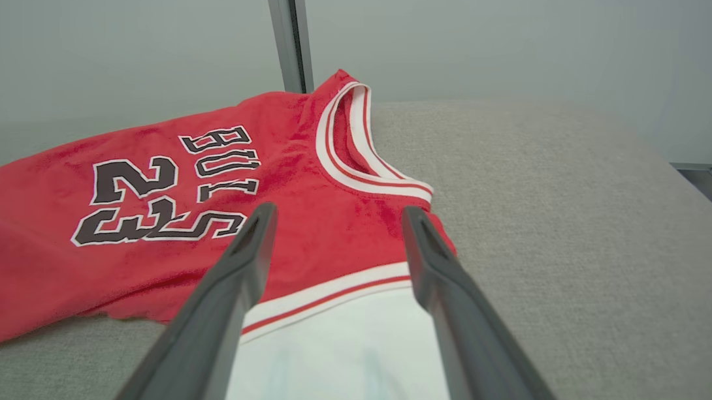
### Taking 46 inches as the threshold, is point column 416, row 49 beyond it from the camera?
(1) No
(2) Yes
1

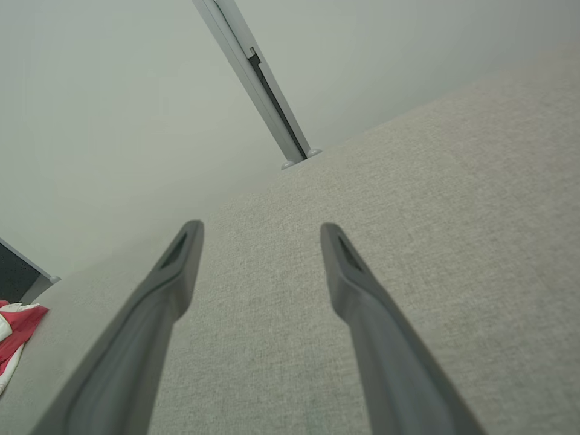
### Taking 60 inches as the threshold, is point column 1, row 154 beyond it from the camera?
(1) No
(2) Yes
1

